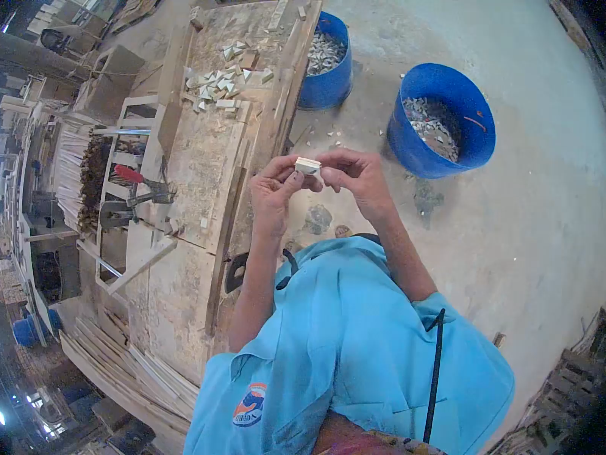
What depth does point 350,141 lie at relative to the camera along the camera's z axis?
1411 mm

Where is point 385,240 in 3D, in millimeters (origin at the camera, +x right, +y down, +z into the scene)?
(138, 23, 376)

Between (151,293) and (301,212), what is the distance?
41.25 inches

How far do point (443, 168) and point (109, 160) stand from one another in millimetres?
2162

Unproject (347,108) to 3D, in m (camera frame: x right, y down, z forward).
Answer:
(0.321, -0.829, 1.466)

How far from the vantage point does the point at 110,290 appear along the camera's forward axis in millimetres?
823

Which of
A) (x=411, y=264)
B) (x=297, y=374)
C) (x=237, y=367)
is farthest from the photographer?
(x=411, y=264)

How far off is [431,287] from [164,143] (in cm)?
86.7

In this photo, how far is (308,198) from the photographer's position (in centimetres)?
159.7

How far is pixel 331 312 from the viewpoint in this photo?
305 millimetres

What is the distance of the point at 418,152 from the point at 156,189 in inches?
58.65

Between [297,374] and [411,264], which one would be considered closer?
[297,374]

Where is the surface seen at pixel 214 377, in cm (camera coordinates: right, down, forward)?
(-14.2, 25.0, 30.7)

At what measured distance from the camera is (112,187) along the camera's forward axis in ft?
3.404

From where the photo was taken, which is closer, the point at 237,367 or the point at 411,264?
the point at 237,367

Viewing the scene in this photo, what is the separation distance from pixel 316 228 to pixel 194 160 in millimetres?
947

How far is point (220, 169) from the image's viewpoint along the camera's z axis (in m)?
0.664

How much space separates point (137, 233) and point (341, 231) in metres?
1.152

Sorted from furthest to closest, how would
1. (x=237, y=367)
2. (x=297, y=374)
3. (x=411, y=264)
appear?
1. (x=411, y=264)
2. (x=237, y=367)
3. (x=297, y=374)

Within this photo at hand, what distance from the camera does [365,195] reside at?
31.4cm

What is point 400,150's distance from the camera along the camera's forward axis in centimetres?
138.0

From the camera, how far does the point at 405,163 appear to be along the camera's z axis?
140.5 centimetres
